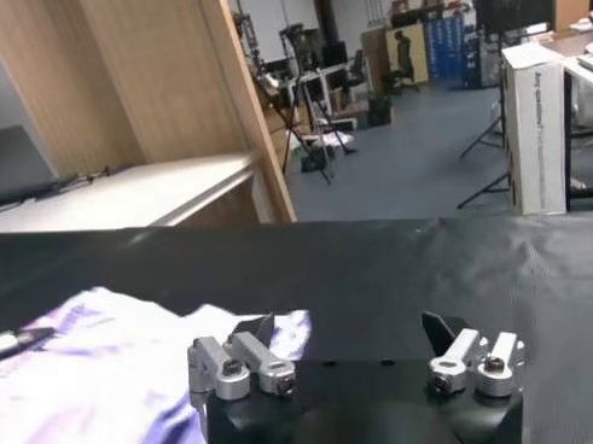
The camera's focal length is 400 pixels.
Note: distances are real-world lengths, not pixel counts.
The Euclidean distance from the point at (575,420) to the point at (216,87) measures 5 feet.
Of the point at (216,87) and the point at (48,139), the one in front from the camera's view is the point at (216,87).
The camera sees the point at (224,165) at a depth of 4 feet.
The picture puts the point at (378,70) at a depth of 20 feet.
